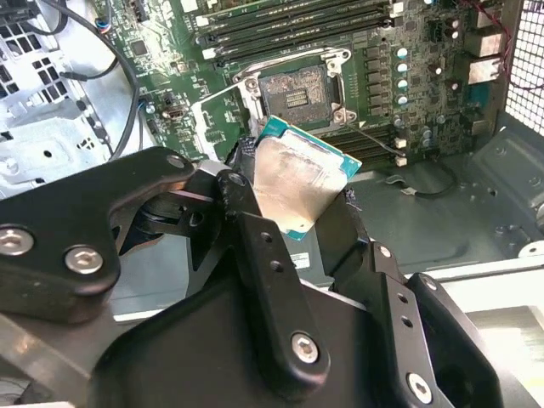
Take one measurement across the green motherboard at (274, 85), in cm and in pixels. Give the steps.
Real size ≈ 30.1 cm
Opposite edges: (140, 85), (488, 85)
Size in the image = 488 - 140 = 348 px
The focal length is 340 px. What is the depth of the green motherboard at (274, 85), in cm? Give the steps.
Depth = focal length × real size / size in the image = 340 × 30.1 / 348 = 29.4 cm
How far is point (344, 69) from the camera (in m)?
0.29
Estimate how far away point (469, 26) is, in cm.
26.2
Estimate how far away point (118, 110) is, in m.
0.33
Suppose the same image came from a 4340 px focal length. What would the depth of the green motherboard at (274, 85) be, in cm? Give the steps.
Depth = focal length × real size / size in the image = 4340 × 30.1 / 348 = 375.4 cm
